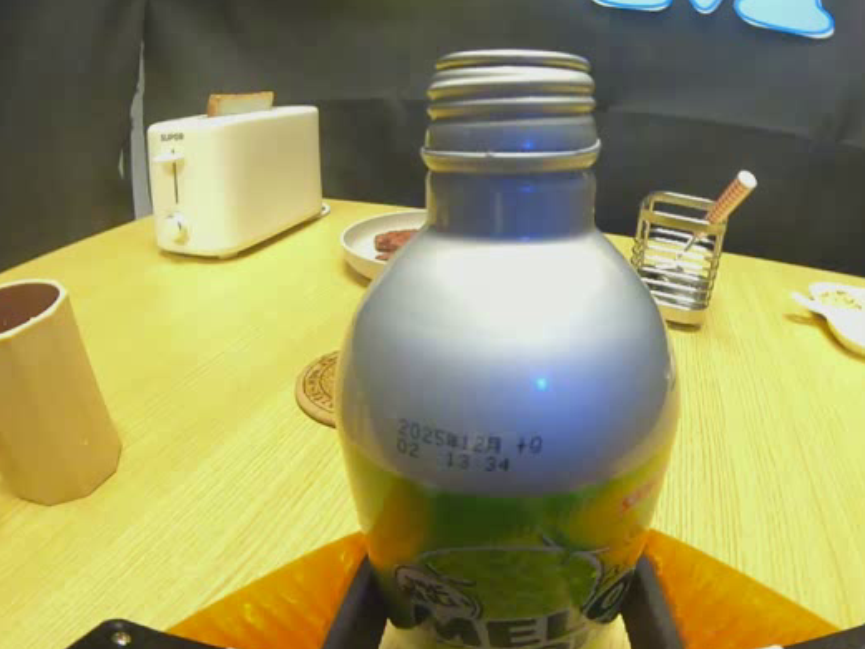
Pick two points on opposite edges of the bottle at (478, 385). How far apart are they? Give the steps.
True span ≈ 5.7 cm
Edge pixels: (341, 385), (674, 385)
Span in pixels = 674 − 341 = 333 px
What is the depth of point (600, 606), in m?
0.10
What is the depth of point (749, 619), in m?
0.09
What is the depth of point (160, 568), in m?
0.17
